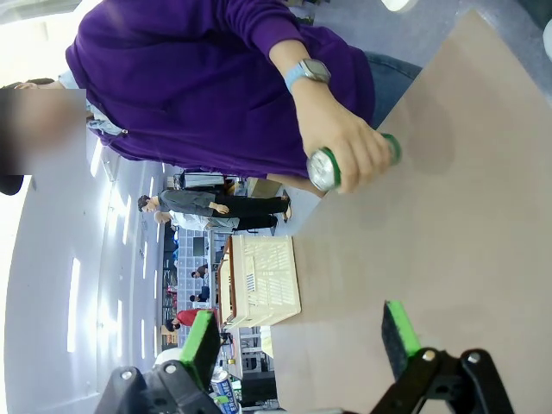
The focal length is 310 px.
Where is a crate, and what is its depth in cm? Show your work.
Location: (263, 278)
Edges: (230, 282), (296, 279)
Size in the image = √((296 - 230)² + (282 - 279)²) = 66 px
Real size ≈ 19.2 cm
Depth = focal length × real size / size in the image = 310 × 19.2 / 66 = 90.2 cm
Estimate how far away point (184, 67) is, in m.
0.50
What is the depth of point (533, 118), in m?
0.23
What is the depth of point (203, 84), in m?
0.53
